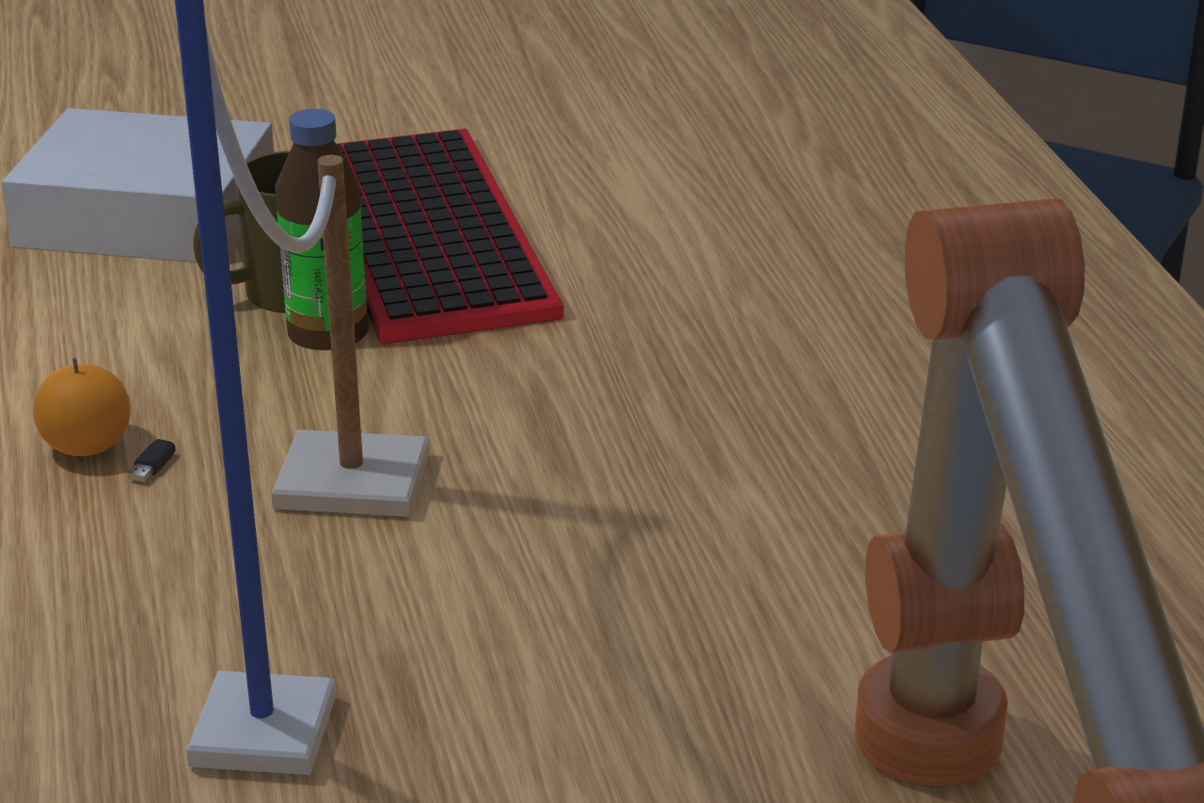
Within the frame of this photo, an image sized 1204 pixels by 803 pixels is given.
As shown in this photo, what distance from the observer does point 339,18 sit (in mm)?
2033

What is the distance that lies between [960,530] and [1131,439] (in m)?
0.395

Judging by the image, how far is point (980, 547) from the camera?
1.084 metres

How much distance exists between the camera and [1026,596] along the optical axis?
128.9 cm

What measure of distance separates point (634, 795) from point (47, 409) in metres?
0.474

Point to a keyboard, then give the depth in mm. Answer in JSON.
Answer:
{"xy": [442, 241], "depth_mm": 1626}

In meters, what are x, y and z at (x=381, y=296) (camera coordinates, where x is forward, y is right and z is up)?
(1.558, -0.153, 0.073)

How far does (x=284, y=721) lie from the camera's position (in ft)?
3.842

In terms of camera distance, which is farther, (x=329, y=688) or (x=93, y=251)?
(x=93, y=251)

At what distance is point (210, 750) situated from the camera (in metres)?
1.154

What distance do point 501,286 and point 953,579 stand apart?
559 mm

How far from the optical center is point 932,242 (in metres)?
0.987

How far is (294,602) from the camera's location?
1284mm

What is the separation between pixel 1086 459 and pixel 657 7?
3.921 feet

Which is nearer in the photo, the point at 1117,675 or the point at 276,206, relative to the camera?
the point at 1117,675

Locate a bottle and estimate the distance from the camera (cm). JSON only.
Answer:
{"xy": [297, 220], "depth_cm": 147.7}

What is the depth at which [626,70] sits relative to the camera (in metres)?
1.933

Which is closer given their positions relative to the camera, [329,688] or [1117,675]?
[1117,675]

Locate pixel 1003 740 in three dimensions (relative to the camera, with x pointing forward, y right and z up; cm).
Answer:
(116.4, 20.8, -17.6)
